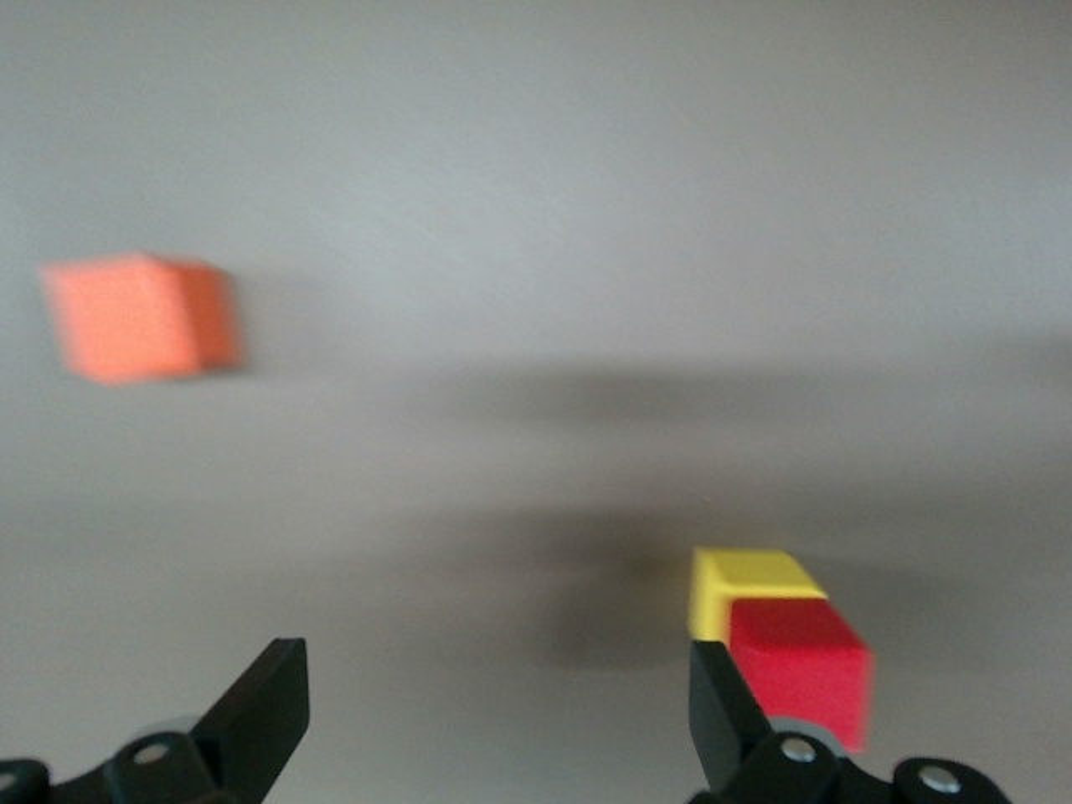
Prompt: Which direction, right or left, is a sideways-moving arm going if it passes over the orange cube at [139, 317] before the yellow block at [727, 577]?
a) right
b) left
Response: a

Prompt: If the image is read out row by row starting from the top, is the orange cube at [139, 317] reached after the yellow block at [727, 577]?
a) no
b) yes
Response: a

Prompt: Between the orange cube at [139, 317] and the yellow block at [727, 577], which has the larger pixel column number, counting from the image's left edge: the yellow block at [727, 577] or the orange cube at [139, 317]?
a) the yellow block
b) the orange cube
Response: a

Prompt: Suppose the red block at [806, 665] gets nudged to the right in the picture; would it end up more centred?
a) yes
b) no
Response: b

